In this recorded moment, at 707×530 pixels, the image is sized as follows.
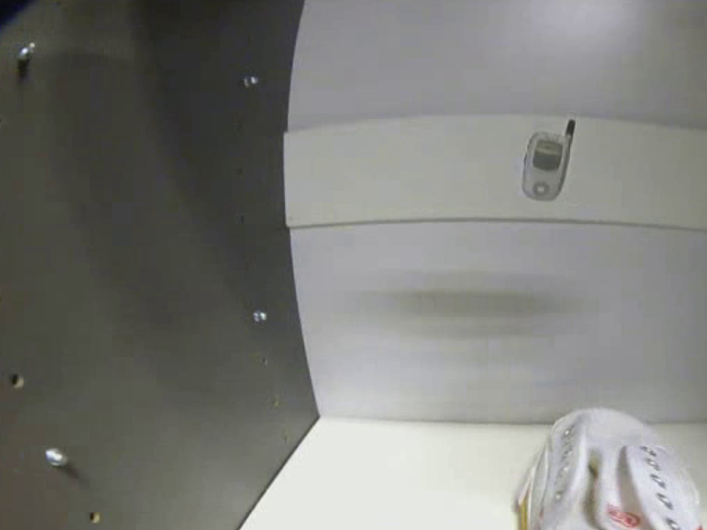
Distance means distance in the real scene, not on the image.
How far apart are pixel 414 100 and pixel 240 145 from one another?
10.7 centimetres

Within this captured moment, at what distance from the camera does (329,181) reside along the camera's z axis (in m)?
0.296

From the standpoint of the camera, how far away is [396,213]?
11.15 inches

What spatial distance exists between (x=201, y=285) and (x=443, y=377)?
174mm

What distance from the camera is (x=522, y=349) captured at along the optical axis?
270 mm

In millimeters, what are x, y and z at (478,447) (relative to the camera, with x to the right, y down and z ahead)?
(72, 127, 247)

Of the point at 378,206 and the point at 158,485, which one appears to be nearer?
the point at 158,485

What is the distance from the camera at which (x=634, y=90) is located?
0.217m

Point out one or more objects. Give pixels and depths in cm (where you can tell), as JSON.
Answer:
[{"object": "pale horizontal rail", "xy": [399, 175], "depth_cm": 27.8}, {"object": "grey side walls", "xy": [82, 306]}, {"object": "small metal fitting", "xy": [260, 317], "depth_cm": 27.6}]

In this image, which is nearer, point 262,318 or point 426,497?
point 426,497

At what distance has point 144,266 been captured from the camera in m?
0.186

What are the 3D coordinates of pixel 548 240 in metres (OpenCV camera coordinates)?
(0.113, -0.020, 0.251)

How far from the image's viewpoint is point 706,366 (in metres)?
0.223

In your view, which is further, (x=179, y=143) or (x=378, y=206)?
(x=378, y=206)

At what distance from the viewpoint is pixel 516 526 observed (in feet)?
0.542

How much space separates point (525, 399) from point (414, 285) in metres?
0.116

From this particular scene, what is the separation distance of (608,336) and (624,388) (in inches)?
1.80

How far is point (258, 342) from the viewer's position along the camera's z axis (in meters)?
0.271
